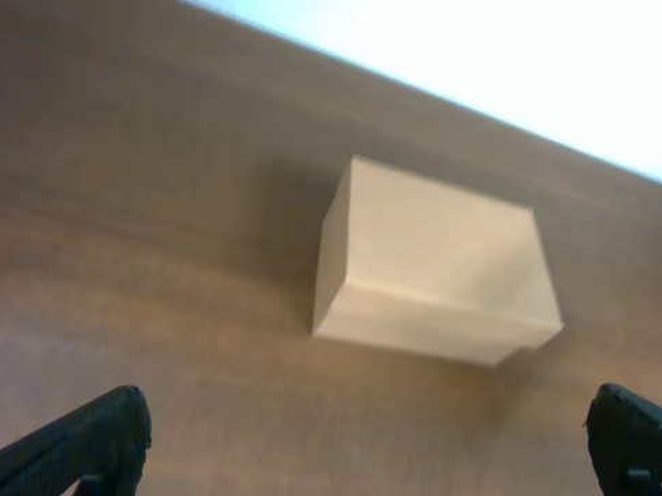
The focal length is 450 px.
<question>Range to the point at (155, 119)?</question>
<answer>approx. 504 mm</answer>
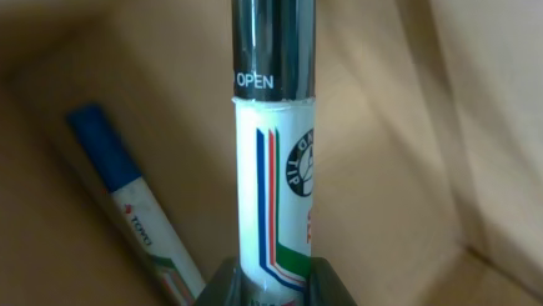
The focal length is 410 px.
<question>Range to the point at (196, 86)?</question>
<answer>approx. 185 mm</answer>
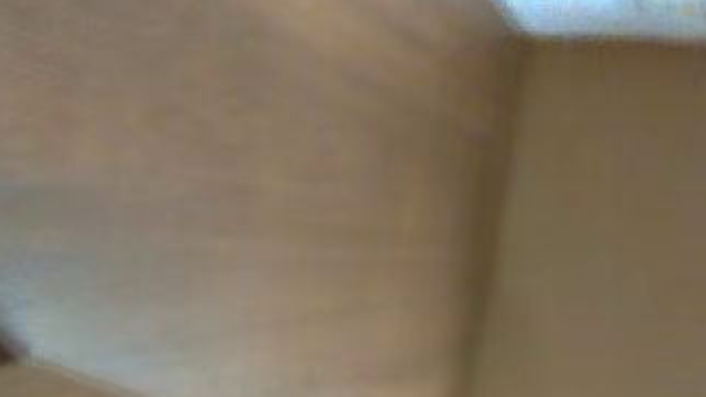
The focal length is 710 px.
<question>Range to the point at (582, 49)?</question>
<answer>approx. 957 mm</answer>
